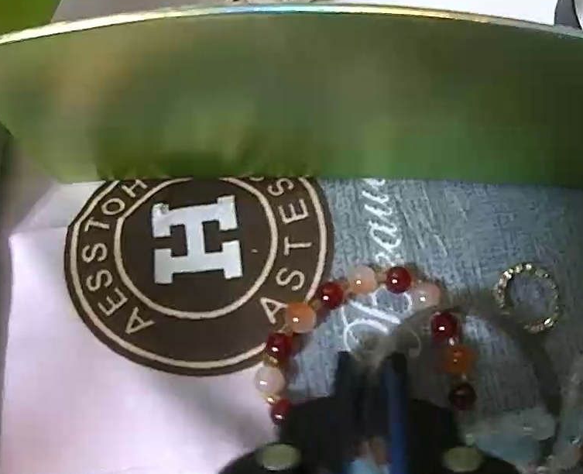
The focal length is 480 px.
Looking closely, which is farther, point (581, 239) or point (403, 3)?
point (403, 3)

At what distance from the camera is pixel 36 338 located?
0.131 meters

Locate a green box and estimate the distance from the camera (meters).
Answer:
[368,118], 0.117 meters

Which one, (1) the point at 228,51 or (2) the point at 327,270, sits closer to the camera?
(1) the point at 228,51

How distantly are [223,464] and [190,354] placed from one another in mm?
32

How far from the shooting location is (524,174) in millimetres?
138

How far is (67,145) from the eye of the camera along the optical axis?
0.427 feet

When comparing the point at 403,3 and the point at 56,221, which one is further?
the point at 403,3

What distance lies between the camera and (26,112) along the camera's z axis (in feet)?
0.370

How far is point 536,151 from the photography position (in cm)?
12.5

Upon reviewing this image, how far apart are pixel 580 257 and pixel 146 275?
137 millimetres

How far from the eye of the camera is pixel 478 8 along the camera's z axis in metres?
0.175

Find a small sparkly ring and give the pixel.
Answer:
(526, 289)

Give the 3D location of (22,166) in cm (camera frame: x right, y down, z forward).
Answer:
(-9.9, -2.5, 15.2)

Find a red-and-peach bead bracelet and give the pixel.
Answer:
(368, 297)

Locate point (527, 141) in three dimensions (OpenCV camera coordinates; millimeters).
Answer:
(65, -27, 119)

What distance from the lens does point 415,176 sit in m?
0.146

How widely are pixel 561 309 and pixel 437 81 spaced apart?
83 mm

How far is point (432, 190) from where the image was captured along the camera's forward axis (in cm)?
14.7
